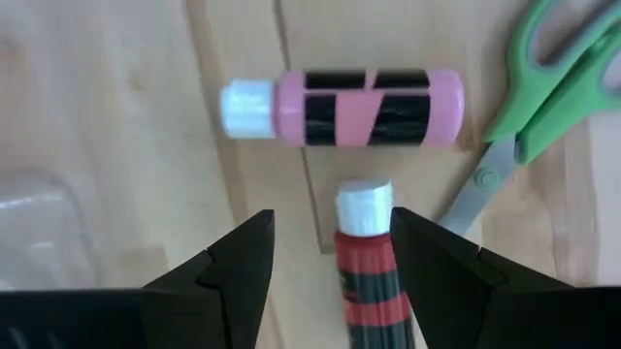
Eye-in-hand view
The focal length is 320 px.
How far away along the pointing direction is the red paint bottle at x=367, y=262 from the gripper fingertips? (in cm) 2.4 centimeters
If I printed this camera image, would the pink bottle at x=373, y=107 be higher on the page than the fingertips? yes
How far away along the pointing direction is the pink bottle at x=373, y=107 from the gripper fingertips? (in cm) 3.3 centimeters
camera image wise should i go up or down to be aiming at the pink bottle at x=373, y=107 up
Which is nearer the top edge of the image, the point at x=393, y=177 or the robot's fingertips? the point at x=393, y=177
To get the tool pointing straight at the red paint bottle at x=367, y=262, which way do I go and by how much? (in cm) right by 1.6 centimeters, then down by 3.2 centimeters
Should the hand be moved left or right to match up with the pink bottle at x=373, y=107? right
